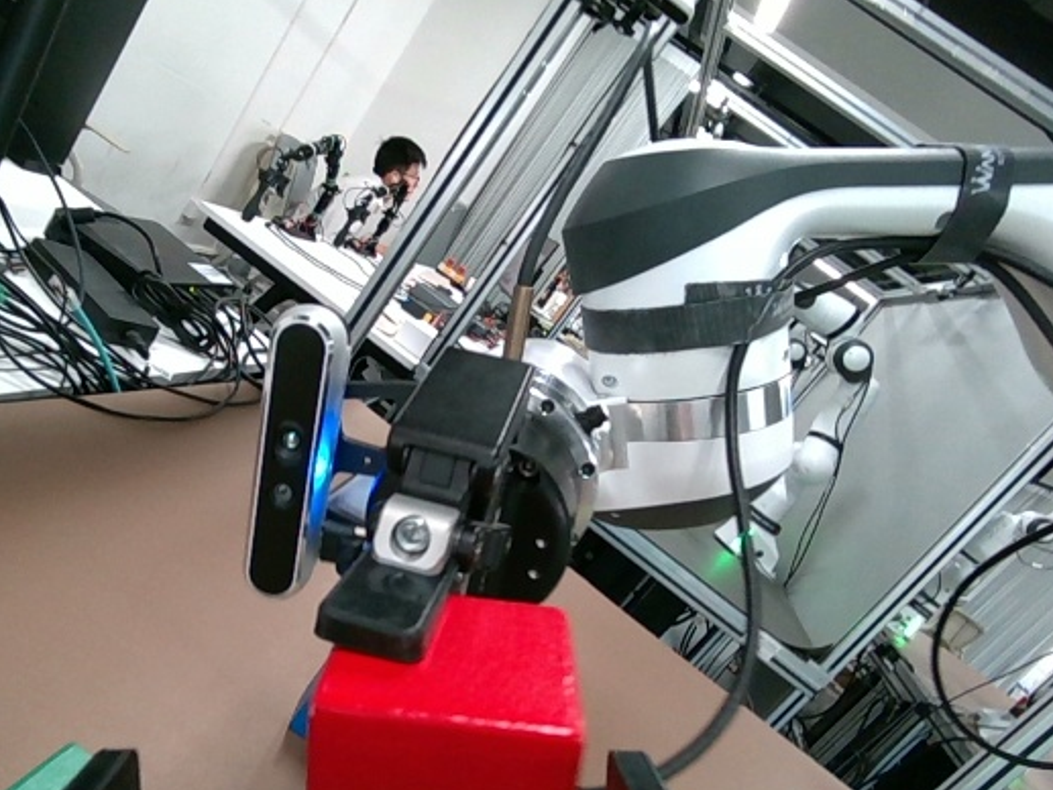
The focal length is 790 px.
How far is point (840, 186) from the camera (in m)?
0.38
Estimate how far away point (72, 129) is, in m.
1.04
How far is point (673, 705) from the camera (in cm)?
105.0
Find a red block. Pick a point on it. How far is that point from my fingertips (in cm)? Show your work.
Where the fingertips would meet: pixel (376, 767), depth ≈ 16.4 cm
Red block: pixel (449, 754), depth ≈ 19.4 cm
Ahead = object depth − fingertip depth = 19.4 − 16.4 = 3.0 cm
Right of the fingertips ≈ 1.6 cm
Down from the fingertips ≈ 0.8 cm
Distance = √(ahead² + right² + down²) = √(3.0² + 1.6² + 0.8²) = 3.5 cm
